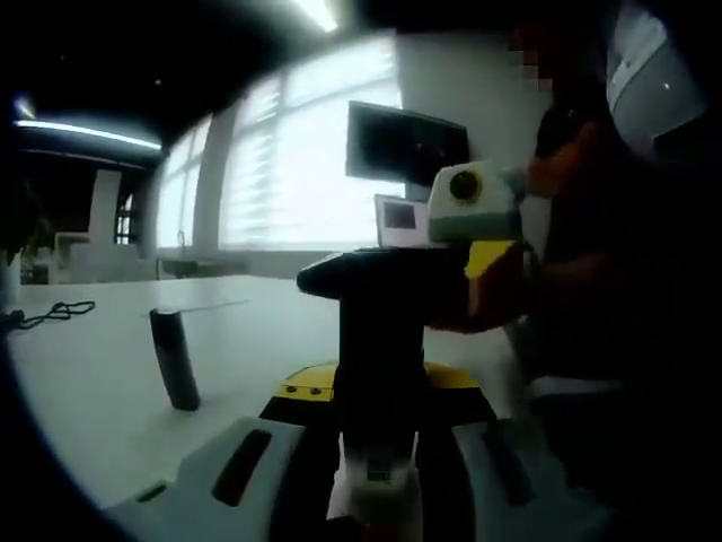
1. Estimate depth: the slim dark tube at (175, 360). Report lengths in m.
0.123 m
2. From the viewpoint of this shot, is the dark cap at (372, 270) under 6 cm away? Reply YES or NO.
NO
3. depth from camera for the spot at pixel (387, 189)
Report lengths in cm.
130.4 cm
